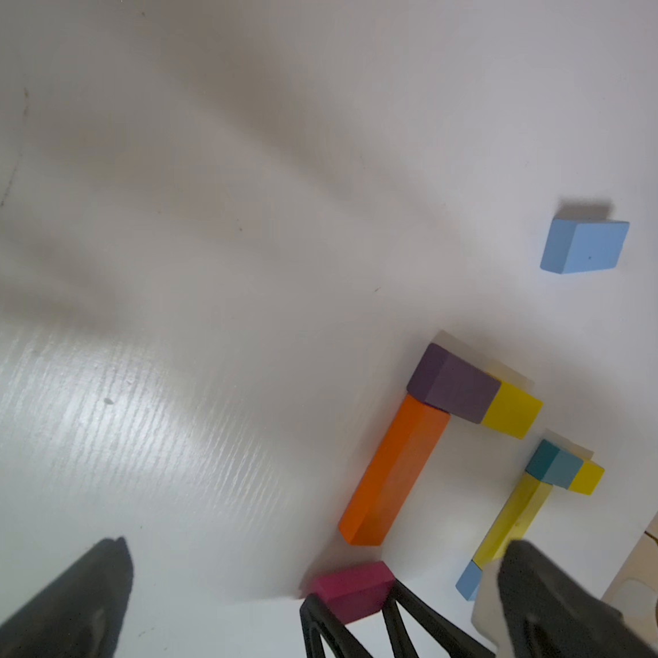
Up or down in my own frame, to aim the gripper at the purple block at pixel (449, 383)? down
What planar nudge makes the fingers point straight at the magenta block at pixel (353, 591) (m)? 0.023 right / 0.144 down
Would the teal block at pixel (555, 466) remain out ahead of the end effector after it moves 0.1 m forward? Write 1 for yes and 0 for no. 1
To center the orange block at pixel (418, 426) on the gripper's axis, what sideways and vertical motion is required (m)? 0.057 right / 0.047 down
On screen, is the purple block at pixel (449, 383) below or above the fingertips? above
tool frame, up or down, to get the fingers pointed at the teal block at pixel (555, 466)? down
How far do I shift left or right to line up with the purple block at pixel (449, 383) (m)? 0.074 right
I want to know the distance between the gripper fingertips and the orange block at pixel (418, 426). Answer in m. 0.132
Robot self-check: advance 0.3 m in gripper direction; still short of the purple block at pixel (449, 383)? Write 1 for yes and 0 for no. 0
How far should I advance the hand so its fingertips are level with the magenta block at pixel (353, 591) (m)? 0.082
